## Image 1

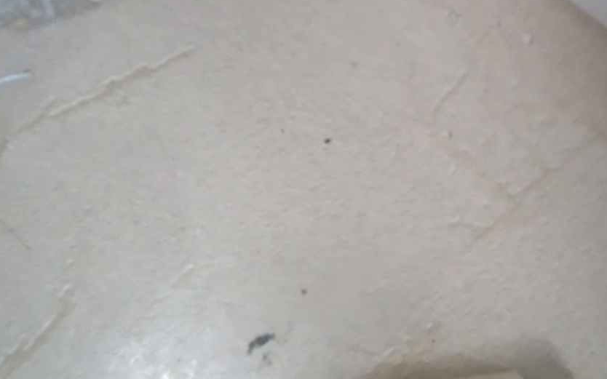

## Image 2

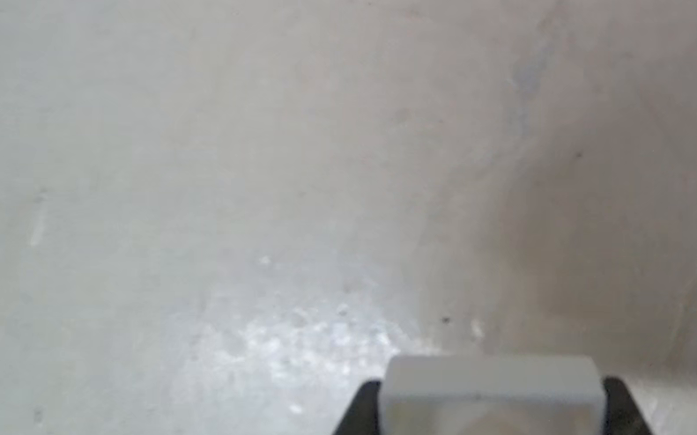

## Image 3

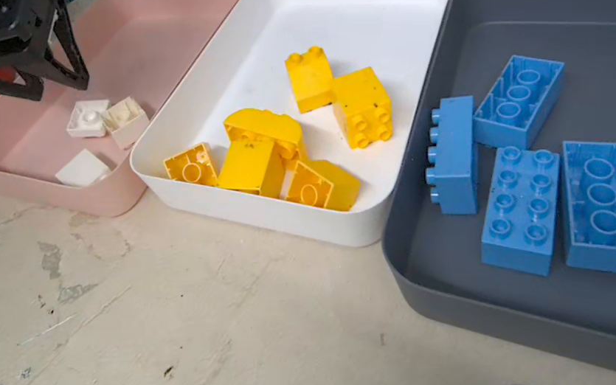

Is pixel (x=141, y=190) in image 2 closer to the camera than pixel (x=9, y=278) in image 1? no
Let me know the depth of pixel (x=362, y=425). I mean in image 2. ~9cm
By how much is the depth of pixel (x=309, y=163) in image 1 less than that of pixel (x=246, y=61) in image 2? 2cm
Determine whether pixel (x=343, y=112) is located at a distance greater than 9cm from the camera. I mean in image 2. yes
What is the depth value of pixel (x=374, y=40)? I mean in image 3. ~43cm
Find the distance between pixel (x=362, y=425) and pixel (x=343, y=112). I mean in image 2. ~6cm
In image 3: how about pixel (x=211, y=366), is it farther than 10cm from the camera yes
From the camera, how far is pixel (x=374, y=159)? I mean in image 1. ~11cm
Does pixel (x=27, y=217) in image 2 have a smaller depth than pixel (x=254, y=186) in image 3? yes
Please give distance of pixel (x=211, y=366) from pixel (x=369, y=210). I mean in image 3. ~12cm
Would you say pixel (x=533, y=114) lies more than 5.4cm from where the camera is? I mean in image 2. yes
